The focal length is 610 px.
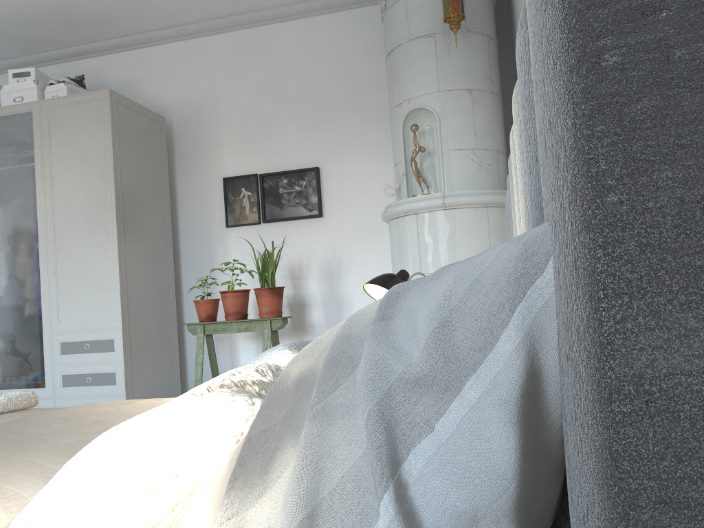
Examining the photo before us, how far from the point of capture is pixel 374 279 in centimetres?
209

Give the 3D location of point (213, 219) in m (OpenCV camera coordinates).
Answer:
(-0.95, -0.38, 4.19)

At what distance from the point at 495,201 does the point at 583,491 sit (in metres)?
2.83

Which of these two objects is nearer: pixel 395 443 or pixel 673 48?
pixel 673 48

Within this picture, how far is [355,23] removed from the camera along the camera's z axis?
399cm

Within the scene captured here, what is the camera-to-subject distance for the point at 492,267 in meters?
0.38

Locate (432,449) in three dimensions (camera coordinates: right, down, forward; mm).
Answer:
(51, 111, 388)

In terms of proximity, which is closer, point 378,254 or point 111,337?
point 111,337

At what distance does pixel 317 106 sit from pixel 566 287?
3.91 metres

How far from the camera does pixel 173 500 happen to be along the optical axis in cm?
65

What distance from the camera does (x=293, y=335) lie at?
4032 millimetres

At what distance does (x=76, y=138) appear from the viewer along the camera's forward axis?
3.61m

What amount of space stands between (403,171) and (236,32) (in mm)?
1815

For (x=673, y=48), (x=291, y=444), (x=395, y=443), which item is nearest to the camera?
(x=673, y=48)

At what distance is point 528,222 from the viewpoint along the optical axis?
2.04ft

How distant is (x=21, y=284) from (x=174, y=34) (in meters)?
2.92

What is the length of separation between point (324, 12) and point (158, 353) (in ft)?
8.09

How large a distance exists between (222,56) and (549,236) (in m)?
4.26

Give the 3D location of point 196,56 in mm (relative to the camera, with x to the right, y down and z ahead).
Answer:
(-1088, -1526, 4258)

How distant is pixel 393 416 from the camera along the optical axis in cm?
40

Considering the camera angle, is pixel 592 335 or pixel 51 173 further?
pixel 51 173

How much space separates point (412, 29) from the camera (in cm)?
319

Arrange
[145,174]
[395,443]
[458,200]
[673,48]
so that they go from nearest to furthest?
[673,48], [395,443], [458,200], [145,174]
